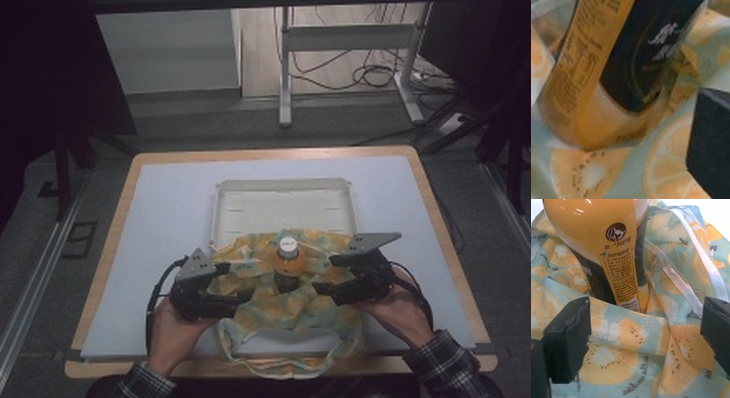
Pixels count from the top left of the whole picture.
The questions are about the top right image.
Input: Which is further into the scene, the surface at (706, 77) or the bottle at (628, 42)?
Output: I'd go with the surface at (706, 77).
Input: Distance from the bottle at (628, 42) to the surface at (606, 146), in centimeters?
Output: Around 6.2 cm, point to point.
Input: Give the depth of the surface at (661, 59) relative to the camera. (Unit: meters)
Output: Its depth is about 0.168 m.
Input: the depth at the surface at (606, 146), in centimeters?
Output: That's 19.3 cm.
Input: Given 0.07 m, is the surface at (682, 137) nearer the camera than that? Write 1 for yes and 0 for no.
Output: 0
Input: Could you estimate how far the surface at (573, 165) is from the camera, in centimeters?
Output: 18.0 cm from the camera.
